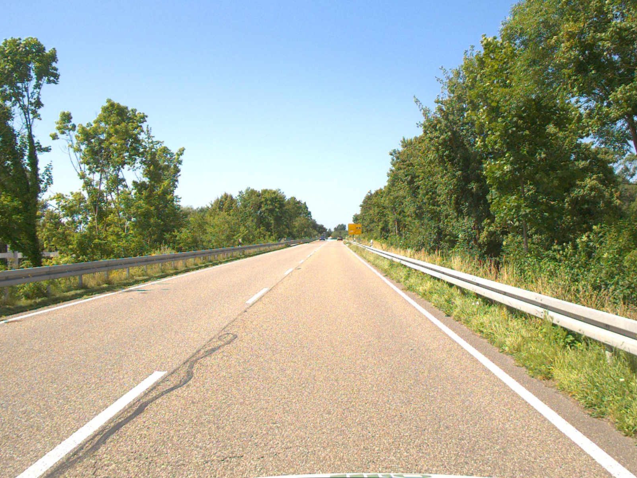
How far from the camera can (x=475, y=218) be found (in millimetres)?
30086

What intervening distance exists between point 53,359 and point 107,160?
43125mm

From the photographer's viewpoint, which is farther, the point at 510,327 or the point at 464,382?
the point at 510,327

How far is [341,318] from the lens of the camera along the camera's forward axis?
12.2 metres

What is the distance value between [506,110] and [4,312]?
1550 cm

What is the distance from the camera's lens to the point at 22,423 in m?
5.45

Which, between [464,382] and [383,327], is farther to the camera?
[383,327]

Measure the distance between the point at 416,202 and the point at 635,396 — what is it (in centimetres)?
3933

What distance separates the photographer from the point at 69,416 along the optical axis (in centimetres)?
556

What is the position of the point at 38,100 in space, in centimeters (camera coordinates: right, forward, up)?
(-1467, 3435, 689)

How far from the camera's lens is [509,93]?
1908 cm

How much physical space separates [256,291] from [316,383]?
1125 cm

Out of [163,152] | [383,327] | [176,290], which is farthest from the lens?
[163,152]

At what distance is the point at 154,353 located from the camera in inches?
337

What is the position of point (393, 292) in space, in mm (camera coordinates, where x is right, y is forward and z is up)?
(2091, 17864, -1424)

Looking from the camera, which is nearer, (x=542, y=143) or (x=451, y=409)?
(x=451, y=409)

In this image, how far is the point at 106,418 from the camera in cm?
552

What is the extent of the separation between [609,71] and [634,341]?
9.74m

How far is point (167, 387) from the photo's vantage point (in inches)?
263

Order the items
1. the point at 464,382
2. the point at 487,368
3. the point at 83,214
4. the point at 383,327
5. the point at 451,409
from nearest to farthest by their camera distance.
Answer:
1. the point at 451,409
2. the point at 464,382
3. the point at 487,368
4. the point at 383,327
5. the point at 83,214

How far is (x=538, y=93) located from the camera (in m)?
18.8

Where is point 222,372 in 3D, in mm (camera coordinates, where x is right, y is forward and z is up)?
(-1088, 7346, -1436)

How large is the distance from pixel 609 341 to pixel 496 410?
48.4 inches
